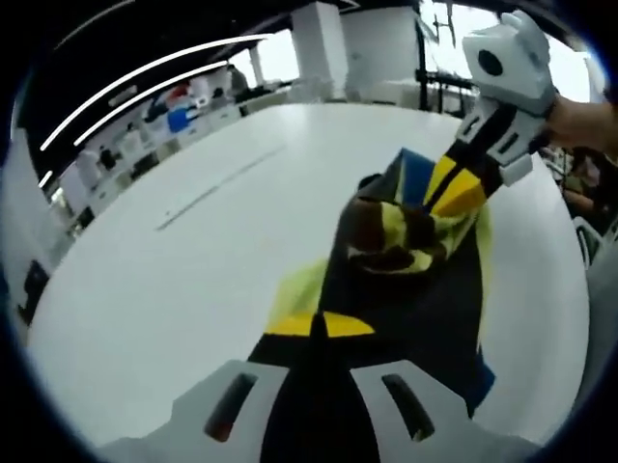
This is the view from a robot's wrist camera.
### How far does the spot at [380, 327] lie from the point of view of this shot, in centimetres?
Approx. 11.2 cm

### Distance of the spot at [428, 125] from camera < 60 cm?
Yes

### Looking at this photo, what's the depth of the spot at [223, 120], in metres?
Approx. 1.881 m

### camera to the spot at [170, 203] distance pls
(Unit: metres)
Approx. 0.321 m

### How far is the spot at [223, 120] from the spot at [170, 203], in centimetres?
Approx. 207.1 cm

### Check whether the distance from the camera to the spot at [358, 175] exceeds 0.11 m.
Yes

